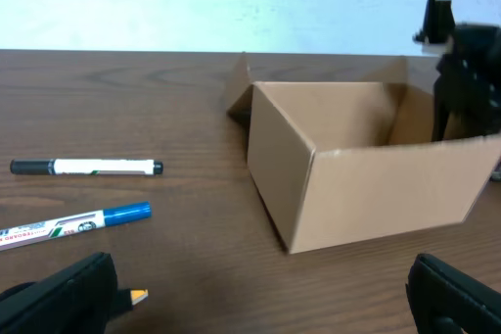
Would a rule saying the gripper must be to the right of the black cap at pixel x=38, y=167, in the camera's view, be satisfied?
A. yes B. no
A
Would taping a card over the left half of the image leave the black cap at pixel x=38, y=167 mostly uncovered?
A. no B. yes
A
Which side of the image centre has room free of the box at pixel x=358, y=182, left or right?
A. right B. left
B
